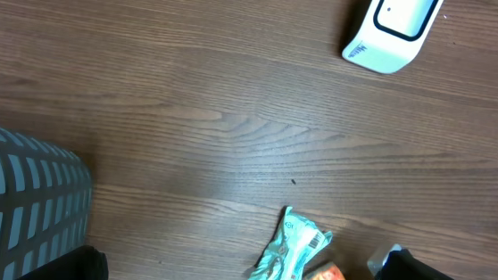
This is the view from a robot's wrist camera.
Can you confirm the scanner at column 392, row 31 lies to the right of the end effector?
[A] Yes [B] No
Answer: [A]
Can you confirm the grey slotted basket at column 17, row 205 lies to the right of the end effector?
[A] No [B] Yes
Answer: [A]
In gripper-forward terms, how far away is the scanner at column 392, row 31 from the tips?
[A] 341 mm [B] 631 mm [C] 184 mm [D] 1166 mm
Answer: [A]
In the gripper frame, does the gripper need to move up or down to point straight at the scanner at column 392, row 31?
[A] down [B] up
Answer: [B]
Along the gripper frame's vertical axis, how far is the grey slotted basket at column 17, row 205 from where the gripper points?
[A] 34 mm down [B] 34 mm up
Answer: [A]
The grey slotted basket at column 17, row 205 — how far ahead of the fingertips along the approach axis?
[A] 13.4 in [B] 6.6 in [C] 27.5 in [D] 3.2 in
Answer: [D]
